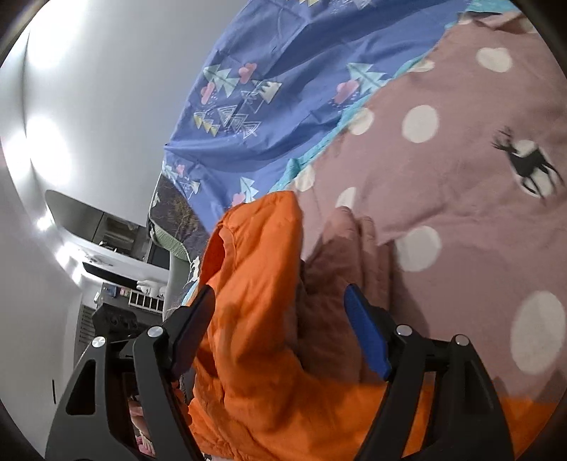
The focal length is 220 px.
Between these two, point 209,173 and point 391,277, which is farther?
point 209,173

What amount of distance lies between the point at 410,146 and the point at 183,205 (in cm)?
114.7

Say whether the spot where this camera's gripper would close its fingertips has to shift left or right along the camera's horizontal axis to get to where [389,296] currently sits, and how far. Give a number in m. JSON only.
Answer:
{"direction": "right", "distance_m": 0.130}

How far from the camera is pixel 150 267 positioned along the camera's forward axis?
2661 mm

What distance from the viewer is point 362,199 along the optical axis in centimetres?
34.7

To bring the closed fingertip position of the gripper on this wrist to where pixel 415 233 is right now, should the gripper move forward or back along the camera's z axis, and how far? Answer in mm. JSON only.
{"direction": "forward", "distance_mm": 122}

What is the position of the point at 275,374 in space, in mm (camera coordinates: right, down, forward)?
(-4, 99, 129)

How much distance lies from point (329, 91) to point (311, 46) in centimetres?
15.2

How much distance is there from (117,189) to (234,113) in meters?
1.214

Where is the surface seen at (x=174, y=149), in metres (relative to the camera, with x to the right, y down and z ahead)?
(-0.491, -0.381, 0.867)

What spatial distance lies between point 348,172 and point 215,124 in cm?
58.7

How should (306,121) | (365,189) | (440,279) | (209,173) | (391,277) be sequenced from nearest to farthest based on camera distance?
(440,279)
(391,277)
(365,189)
(306,121)
(209,173)

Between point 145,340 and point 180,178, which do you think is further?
point 180,178

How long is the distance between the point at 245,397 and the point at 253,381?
0.018m

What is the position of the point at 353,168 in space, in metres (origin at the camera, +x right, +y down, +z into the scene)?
(0.136, -0.120, 0.384)

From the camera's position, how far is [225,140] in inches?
29.92

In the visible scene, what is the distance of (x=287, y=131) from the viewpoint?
634 millimetres

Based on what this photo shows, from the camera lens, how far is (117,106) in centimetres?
74.2

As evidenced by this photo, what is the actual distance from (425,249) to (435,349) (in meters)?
0.204

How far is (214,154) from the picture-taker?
0.821 m

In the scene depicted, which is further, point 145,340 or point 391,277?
point 391,277

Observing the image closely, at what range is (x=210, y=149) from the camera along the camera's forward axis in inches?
31.69

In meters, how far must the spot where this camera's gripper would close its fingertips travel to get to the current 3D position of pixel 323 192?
0.353

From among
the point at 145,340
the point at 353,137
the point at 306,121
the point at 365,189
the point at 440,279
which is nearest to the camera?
the point at 145,340

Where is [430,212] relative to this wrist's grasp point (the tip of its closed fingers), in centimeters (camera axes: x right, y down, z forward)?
(19.4, -6.2, 10.7)

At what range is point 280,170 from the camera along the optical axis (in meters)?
0.714

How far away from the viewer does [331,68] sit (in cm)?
48.0
